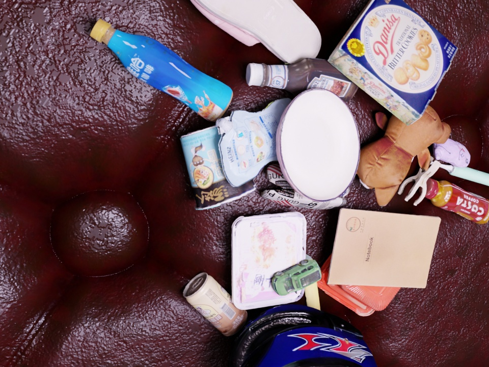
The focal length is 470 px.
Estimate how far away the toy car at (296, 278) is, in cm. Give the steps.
Opposite edges: (272, 288), (319, 266)
Real span ≈ 9.1 cm
Span in the image = sqrt((319 - 272)^2 + (288 - 266)^2) = 52 px
Depth = focal length * real span / span in the image = 470 * 9.1 / 52 = 82.2 cm
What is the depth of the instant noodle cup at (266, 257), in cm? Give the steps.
Opposite edges: (269, 213), (269, 306)
Real span ≈ 16.9 cm
Span in the image = 306 - 213 = 93 px
Depth = focal length * real span / span in the image = 470 * 16.9 / 93 = 85.4 cm
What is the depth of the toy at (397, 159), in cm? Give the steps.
Opposite edges: (359, 179), (435, 111)
Real span ≈ 19.3 cm
Span in the image = sqrt((435 - 359)^2 + (179 - 111)^2) = 102 px
Depth = focal length * real span / span in the image = 470 * 19.3 / 102 = 88.9 cm
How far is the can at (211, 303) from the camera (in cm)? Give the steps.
Opposite edges: (190, 280), (238, 329)
Real span ≈ 12.3 cm
Span in the image = sqrt((238 - 190)^2 + (329 - 280)^2) = 69 px
Depth = focal length * real span / span in the image = 470 * 12.3 / 69 = 83.8 cm
